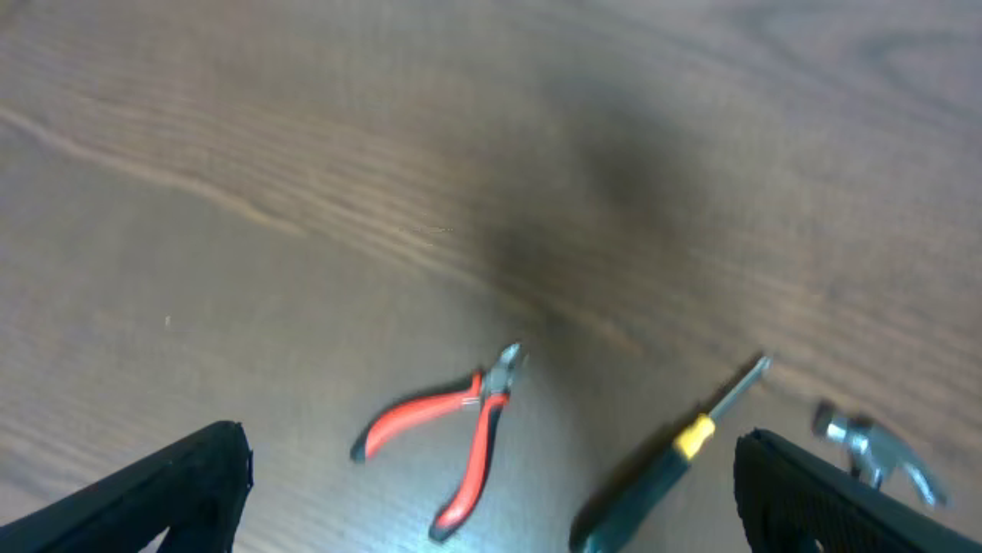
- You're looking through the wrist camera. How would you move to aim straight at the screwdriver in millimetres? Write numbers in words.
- right sixty-six millimetres, down one hundred forty-eight millimetres
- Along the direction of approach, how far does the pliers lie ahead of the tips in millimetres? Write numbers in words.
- one hundred fifty-two millimetres
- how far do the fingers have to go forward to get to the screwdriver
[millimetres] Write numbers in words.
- one hundred five millimetres
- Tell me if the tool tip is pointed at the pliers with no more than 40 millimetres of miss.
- no
